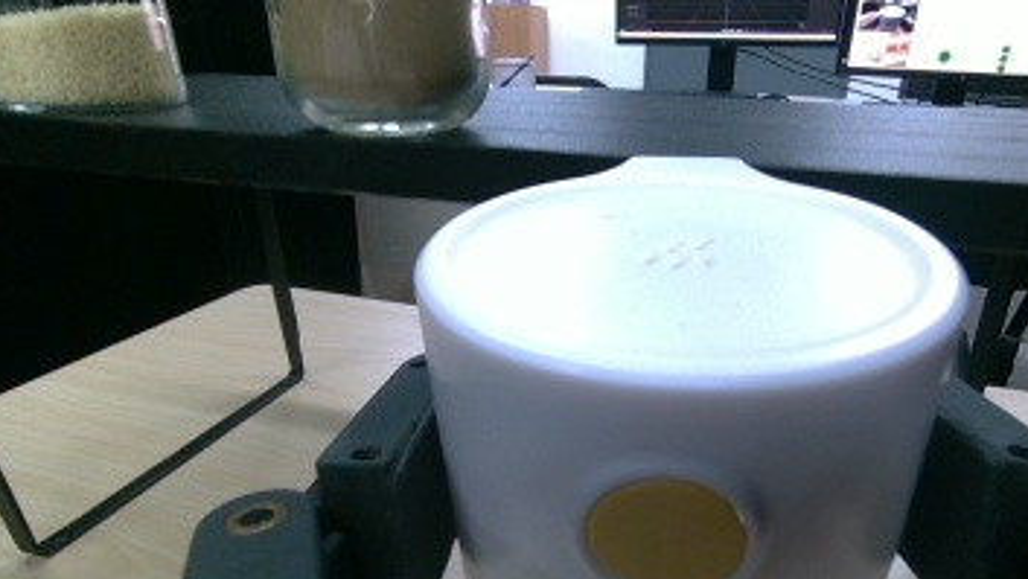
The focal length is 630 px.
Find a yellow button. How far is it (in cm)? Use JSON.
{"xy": [662, 528], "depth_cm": 5.9}
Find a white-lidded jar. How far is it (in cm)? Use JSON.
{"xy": [691, 315], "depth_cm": 6.0}
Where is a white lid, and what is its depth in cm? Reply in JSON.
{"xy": [674, 269], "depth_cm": 6.9}
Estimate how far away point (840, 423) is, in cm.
5.7
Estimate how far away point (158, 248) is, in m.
1.231
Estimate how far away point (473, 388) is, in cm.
6.2
